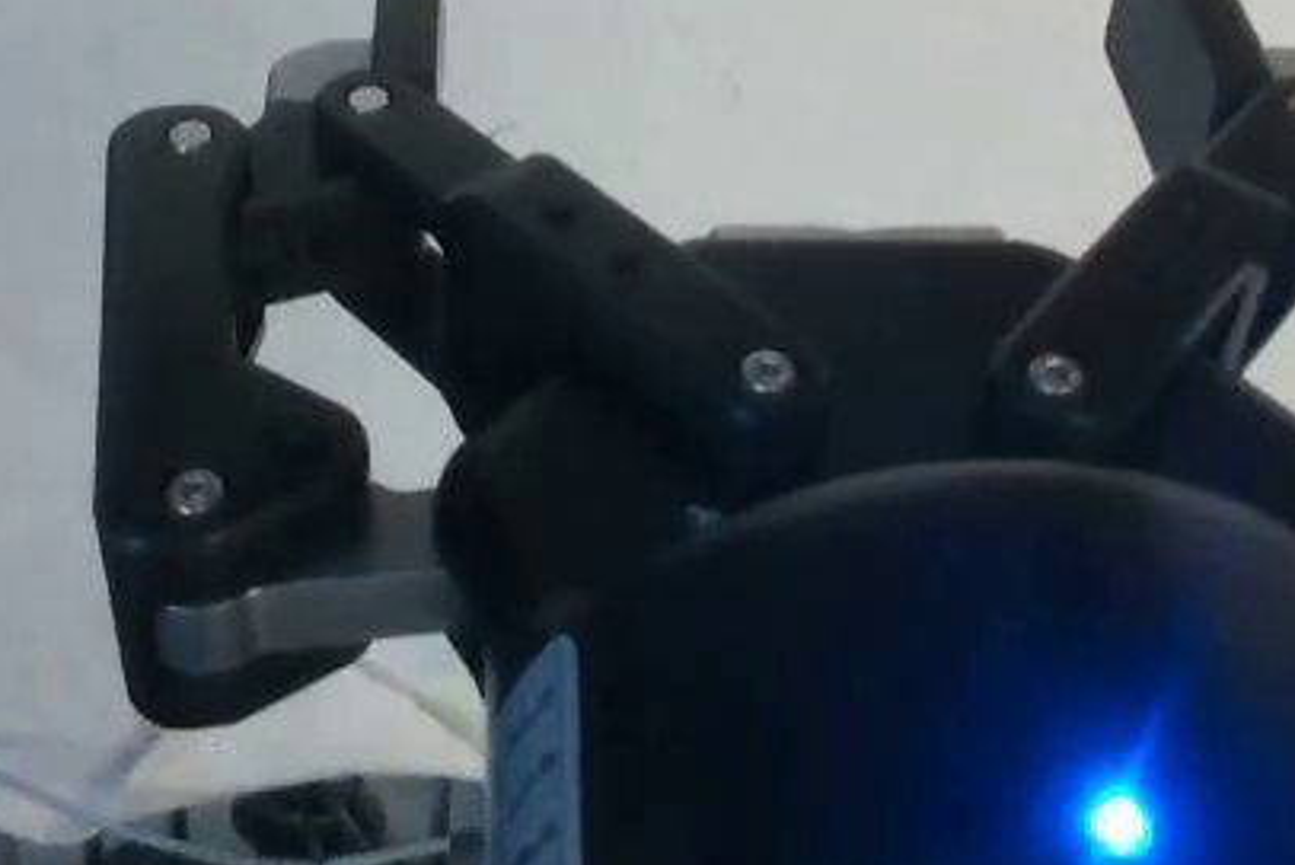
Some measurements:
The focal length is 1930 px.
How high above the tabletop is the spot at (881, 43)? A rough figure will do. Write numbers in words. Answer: Zero centimetres
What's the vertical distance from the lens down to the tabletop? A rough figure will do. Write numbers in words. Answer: Fifty centimetres
